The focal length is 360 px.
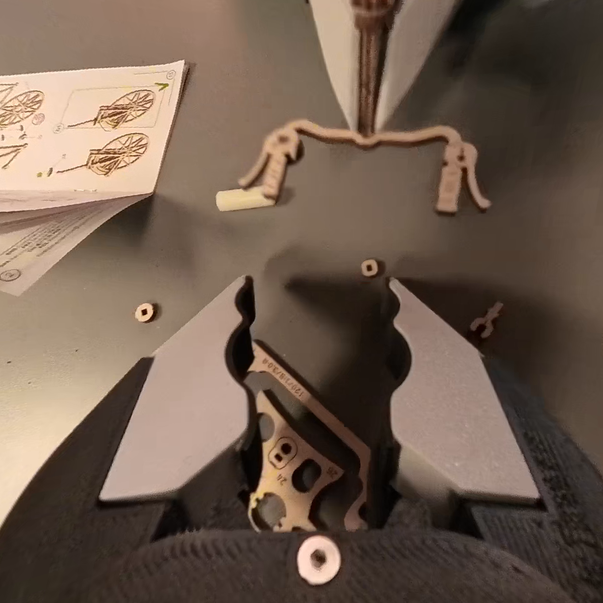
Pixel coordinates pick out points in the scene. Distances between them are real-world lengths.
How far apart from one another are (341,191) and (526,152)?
0.084 meters

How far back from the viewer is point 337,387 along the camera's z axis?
0.474 ft

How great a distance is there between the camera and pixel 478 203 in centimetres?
10.6

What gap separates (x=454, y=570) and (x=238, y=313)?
0.083 m

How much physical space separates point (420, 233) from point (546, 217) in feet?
0.169

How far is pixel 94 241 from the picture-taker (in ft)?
0.649

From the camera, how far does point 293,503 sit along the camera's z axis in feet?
0.431

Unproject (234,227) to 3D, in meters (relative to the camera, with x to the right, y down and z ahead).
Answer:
(-0.033, -0.036, 0.181)

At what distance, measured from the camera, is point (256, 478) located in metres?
0.137

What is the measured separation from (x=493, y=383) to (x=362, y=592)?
5.6 cm

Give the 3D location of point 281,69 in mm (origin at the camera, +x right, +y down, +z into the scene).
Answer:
(-11, -130, 207)

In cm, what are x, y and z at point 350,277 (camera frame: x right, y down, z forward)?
(2.2, -1.0, 15.8)

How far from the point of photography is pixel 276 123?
19.5cm

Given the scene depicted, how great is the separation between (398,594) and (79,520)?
5.1 cm

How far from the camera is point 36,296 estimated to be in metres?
0.195

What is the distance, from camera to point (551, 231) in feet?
0.473

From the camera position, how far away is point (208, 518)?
66 millimetres

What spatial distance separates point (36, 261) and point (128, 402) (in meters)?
0.101
